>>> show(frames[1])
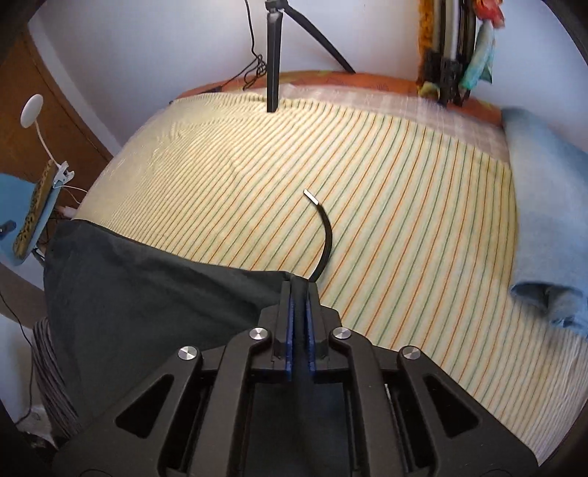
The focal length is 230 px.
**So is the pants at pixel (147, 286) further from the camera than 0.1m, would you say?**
yes

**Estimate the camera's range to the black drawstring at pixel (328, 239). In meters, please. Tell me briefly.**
I'd estimate 0.16m.

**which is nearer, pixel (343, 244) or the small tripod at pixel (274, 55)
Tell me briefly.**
Pixel (343, 244) is closest.

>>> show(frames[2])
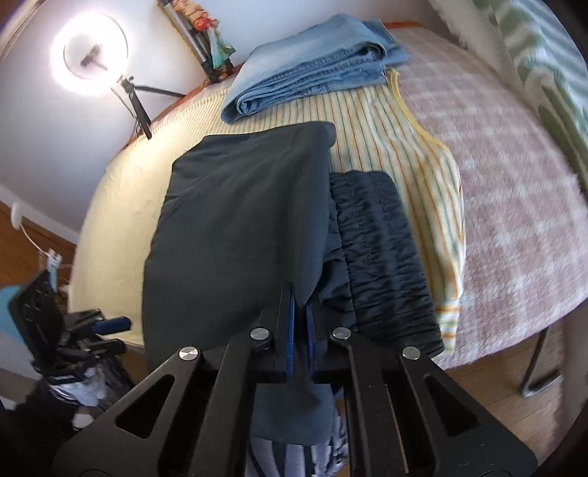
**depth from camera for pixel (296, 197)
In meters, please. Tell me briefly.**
Roughly 0.15m.

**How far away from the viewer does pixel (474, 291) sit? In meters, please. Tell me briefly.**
Maybe 0.12m.

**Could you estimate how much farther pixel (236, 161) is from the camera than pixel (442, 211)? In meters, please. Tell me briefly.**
The gap is 0.07m.

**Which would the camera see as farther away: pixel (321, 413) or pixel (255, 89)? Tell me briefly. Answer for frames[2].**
Pixel (255, 89), I'd say.

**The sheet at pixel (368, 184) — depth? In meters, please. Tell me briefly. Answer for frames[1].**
About 0.18m from the camera.

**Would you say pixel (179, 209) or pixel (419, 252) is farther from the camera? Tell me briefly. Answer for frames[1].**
Pixel (179, 209) is deeper.

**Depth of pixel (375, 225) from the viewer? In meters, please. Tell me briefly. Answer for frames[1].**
That's 0.16m.

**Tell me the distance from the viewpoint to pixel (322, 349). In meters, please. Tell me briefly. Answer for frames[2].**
I'd estimate 0.07m.

